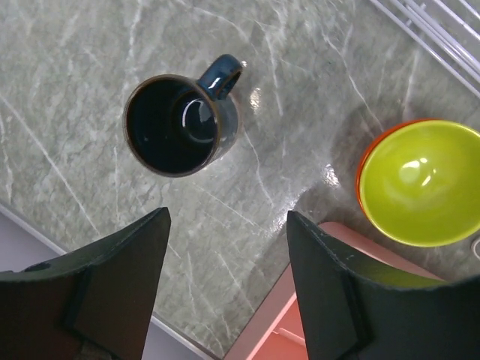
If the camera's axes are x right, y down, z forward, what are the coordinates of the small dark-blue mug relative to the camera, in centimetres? (-5.1, -5.3, 26.6)
